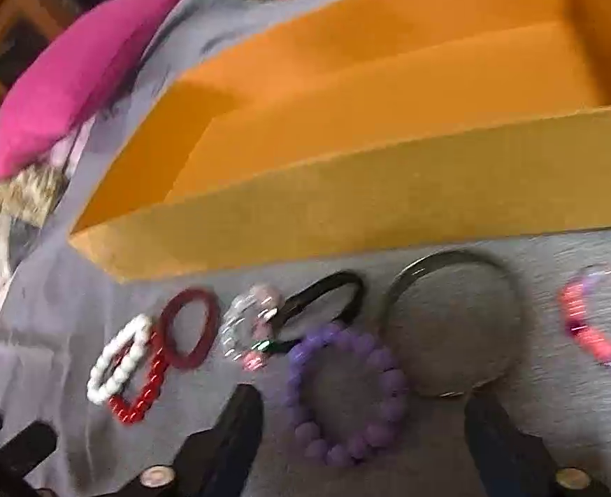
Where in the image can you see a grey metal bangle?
[450, 324]

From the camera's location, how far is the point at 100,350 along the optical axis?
0.948 ft

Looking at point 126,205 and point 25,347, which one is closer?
point 126,205

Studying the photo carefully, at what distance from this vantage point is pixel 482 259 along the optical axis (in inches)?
6.67

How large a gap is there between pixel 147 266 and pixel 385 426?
0.203m

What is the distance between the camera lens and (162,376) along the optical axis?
0.760ft

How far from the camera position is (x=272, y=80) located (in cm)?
37.2

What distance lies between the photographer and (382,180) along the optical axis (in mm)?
164

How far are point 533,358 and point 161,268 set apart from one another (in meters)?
0.234

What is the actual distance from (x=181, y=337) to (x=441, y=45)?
0.276 m

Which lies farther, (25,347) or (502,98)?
(25,347)

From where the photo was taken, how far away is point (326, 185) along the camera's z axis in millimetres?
176

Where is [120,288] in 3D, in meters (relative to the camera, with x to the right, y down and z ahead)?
(-0.149, 0.030, 0.321)

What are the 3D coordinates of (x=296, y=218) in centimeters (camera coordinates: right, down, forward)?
(-0.4, -1.4, 20.0)

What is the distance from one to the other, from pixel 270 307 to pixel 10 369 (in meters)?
0.356

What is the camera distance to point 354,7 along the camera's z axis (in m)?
0.301

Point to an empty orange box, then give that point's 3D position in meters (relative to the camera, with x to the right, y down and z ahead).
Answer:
(423, 192), at (0.046, -0.023, 0.164)

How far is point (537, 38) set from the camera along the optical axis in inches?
9.47

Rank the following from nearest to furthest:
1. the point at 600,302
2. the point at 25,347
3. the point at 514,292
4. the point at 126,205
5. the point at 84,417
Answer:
the point at 600,302 < the point at 514,292 < the point at 84,417 < the point at 126,205 < the point at 25,347
